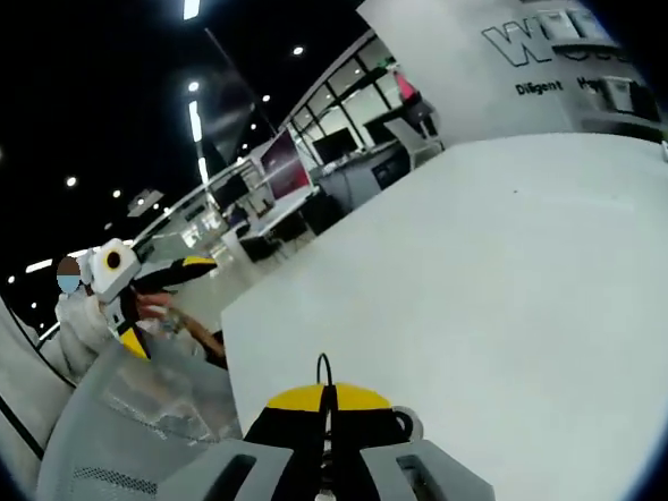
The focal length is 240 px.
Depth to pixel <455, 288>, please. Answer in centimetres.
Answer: 25.9 cm or so.
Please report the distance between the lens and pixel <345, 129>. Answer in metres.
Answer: That's 2.507 m.
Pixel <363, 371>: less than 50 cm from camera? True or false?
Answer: True.
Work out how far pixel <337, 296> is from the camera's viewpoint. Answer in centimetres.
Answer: About 37.4 cm.
